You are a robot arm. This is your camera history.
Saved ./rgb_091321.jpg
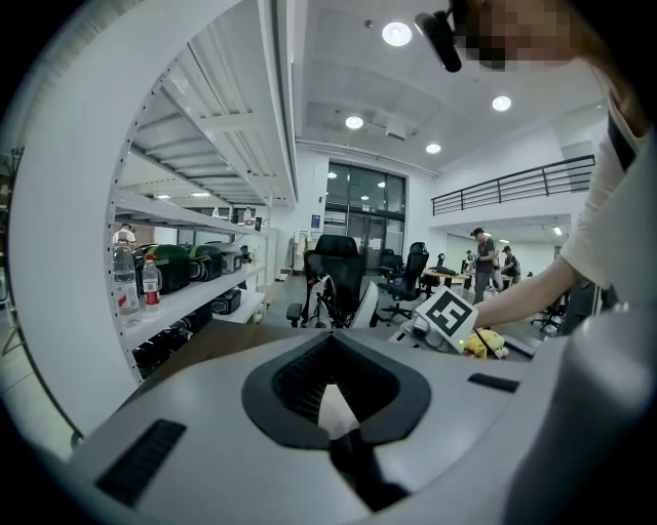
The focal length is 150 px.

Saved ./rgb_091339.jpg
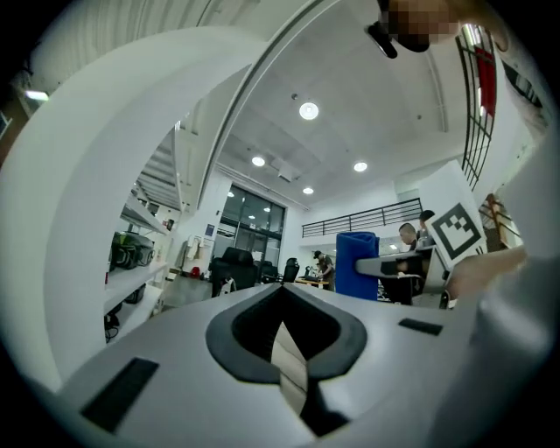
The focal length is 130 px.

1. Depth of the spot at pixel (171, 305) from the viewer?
1.7 m
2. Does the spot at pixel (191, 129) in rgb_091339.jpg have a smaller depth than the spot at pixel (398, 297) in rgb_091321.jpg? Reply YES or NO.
YES
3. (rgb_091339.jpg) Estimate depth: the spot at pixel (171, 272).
3.8 m
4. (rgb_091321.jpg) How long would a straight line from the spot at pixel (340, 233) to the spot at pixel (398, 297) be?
4.0 m
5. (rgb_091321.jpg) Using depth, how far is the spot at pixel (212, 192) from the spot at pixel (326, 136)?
5.4 m
